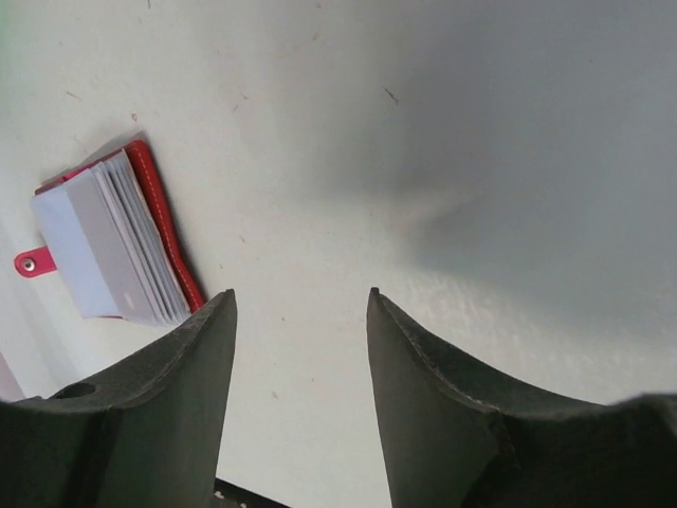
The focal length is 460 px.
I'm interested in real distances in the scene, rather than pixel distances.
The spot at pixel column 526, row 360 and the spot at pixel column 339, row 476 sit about 13 cm from each other.
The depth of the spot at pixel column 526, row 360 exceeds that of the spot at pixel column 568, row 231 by 2 cm.
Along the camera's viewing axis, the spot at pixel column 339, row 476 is 24 cm out.
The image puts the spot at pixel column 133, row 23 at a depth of 19 cm.
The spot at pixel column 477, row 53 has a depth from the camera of 12 cm.
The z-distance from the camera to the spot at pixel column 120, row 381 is 8 cm.
